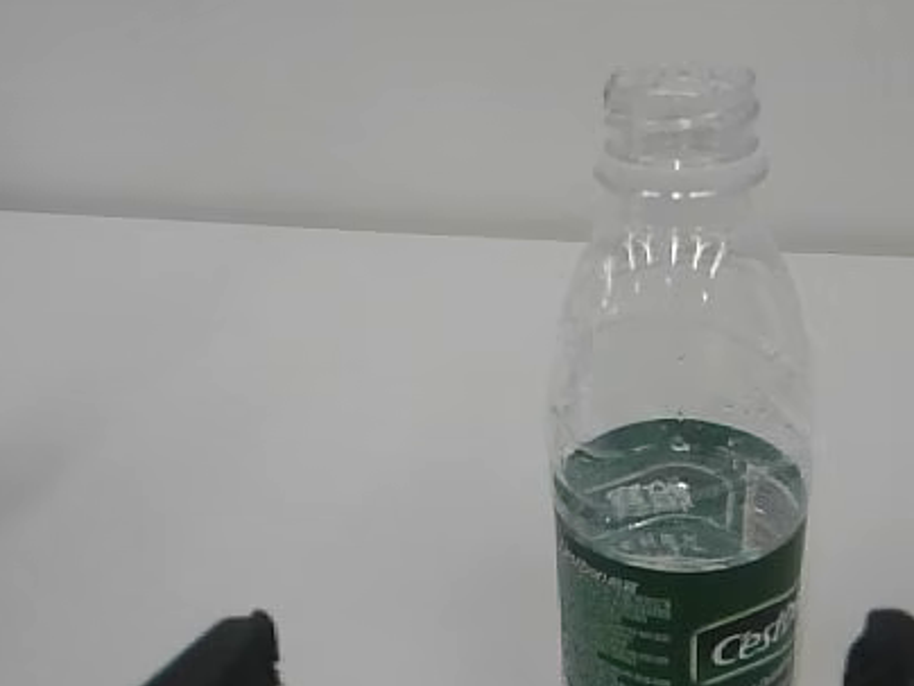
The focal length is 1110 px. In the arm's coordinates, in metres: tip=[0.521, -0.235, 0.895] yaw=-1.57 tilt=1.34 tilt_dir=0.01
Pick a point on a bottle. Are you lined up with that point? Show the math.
Bottle: at (682, 598)
Where the gripper would land if lowered vertically: below the image
Offset right in the image ≈ 0.030 m
Offset up in the image ≈ 0.094 m
Image right, in the arm's axes = (cos(yaw), sin(yaw)) = (cos(-1.57), sin(-1.57)) = (0.001, -1.000)
Image up, in the arm's axes = (-sin(yaw), cos(yaw)) = (1.000, 0.001)
Move = offset right × image right + offset up × image up = 0.030 × (0.001, -1.000) + 0.094 × (1.000, 0.001) = (0.094, -0.030) m
Goal = tip + move = (0.521, -0.235) + (0.094, -0.030) = (0.615, -0.265) m
Length of the move = √(0.094² + (-0.030)²) = 0.099 m
Lined up (within 0.02 m)? 0.099 ≥ 0.02, so no
